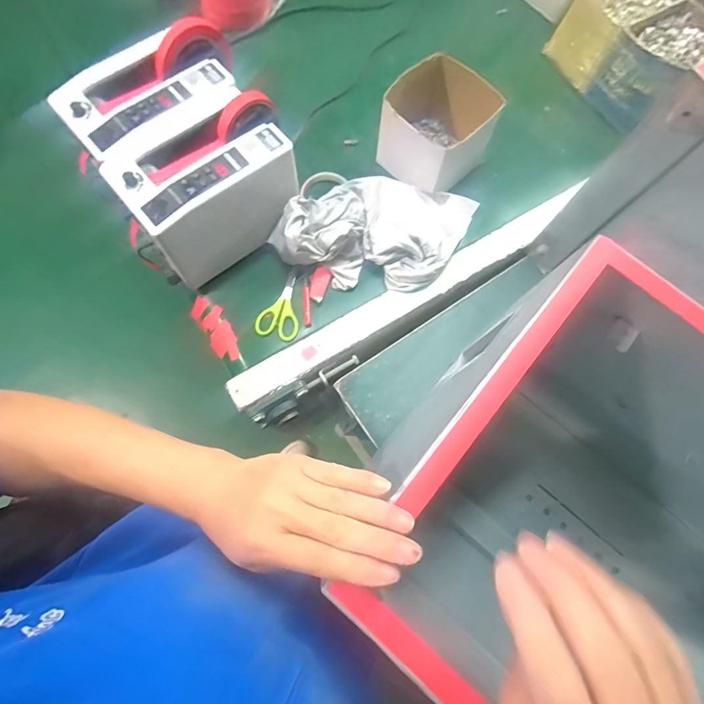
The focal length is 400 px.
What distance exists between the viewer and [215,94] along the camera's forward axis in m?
0.518

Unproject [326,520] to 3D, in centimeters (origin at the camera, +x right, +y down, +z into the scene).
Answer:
(-1.4, 9.5, 22.4)

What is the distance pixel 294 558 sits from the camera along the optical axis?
0.216 m

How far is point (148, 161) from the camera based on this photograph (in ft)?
1.625

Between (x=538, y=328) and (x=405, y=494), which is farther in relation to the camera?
(x=538, y=328)

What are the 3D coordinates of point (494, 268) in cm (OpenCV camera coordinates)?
(22.1, -12.9, 61.5)

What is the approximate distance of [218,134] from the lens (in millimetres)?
517

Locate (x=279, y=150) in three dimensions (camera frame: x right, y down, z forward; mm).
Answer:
(-91, -253, 495)

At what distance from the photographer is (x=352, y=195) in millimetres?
576

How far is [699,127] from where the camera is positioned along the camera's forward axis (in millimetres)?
358

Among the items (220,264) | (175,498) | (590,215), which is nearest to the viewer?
(175,498)

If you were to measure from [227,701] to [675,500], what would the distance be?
61.8cm

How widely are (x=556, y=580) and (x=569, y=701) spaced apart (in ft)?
0.125

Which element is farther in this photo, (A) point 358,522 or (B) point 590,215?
(B) point 590,215

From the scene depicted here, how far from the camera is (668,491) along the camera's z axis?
551mm

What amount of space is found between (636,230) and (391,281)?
1.001 ft

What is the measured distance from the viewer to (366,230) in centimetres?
58.9

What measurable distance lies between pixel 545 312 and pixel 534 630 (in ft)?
0.623

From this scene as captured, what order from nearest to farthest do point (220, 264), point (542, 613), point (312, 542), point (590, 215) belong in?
point (542, 613), point (312, 542), point (590, 215), point (220, 264)

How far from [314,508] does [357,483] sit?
28mm

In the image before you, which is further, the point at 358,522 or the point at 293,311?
the point at 293,311

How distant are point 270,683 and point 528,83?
3.196 feet

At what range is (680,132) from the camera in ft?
1.221
